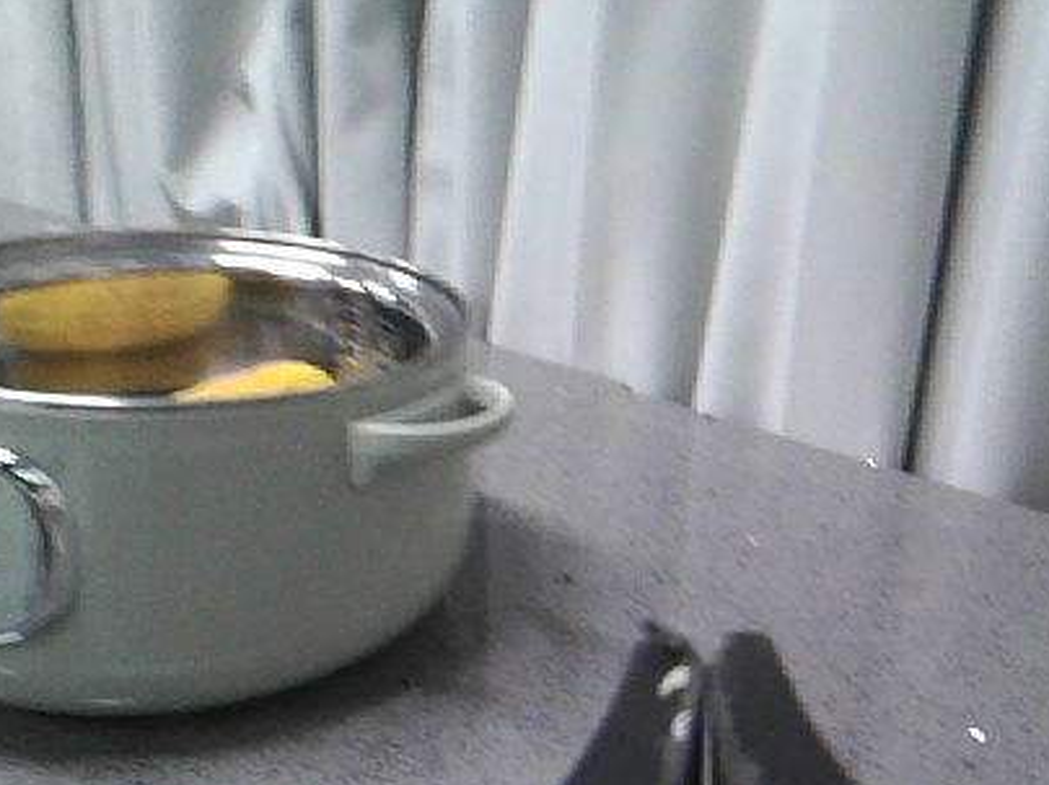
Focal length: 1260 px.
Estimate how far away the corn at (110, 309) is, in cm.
58.7
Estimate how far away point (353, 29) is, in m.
0.92
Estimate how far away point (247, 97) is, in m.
1.03
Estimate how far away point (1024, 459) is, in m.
0.76
